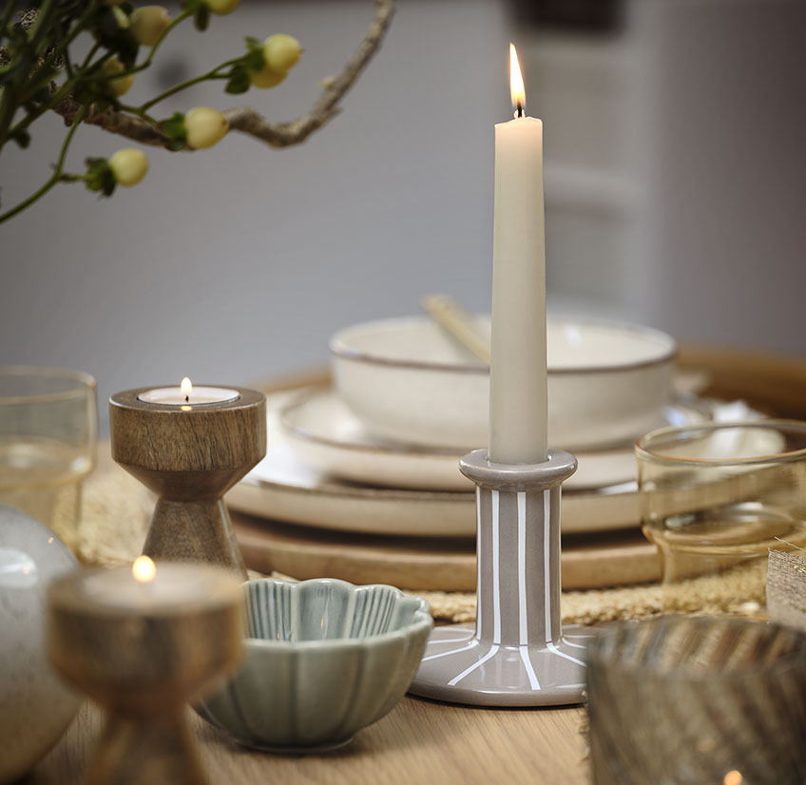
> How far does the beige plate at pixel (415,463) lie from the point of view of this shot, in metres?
~0.804 metres
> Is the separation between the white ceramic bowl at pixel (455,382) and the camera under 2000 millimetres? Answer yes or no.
yes
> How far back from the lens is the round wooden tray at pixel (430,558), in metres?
~0.777 metres
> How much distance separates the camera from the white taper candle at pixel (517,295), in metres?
~0.677 metres
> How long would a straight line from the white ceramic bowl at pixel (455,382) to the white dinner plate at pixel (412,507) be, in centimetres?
~7.5 centimetres
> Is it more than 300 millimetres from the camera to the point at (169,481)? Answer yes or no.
yes
